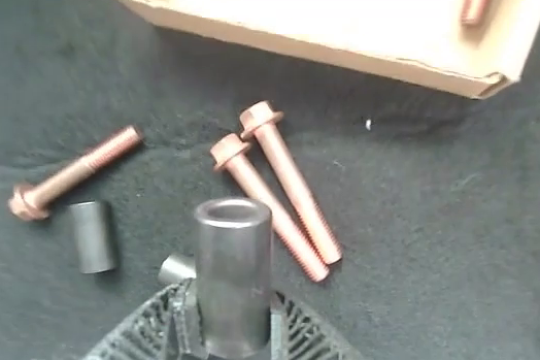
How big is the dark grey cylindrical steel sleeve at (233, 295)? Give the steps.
Physical size ≈ 4.3 cm
Opposite edges: (233, 198), (233, 358)
Size in pixels = 358 - 198 = 160 px
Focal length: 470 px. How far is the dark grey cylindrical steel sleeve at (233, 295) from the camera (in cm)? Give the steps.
Depth = focal length × physical size / size in pixels = 470 × 4.3 / 160 = 12.6 cm
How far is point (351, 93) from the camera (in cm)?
20.6
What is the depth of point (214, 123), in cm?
22.5
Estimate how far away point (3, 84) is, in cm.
25.3
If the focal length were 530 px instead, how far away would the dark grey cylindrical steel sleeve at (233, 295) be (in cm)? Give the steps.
Depth = focal length × physical size / size in pixels = 530 × 4.3 / 160 = 14.2 cm
